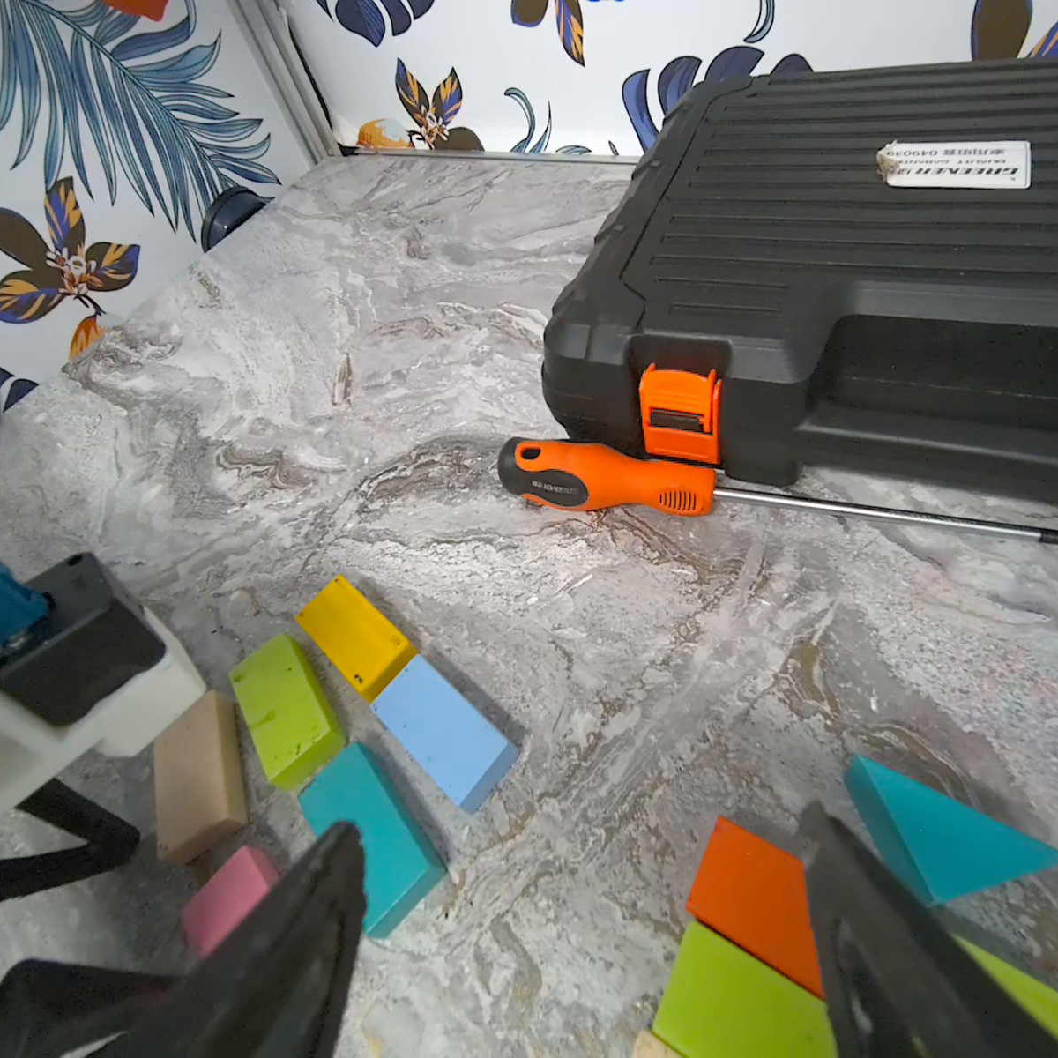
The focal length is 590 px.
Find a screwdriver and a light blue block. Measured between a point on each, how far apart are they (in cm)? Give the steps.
Screwdriver: at (570, 475), depth ~ 28.6 cm
Light blue block: at (423, 711), depth ~ 24.7 cm
Gap across the image ~ 11.2 cm
Depth gap = 28.6 - 24.7 = 3.9 cm
Straight-line distance = sqrt(gap across the image**2 + depth gap**2) = sqrt(11.2**2 + 3.9**2) = 11.9 cm
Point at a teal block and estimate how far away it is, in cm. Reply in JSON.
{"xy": [952, 853], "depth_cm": 17.3}
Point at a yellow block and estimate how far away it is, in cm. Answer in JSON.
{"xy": [353, 633], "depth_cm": 27.8}
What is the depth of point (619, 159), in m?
0.554
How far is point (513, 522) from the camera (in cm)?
31.4
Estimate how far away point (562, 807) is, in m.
0.227
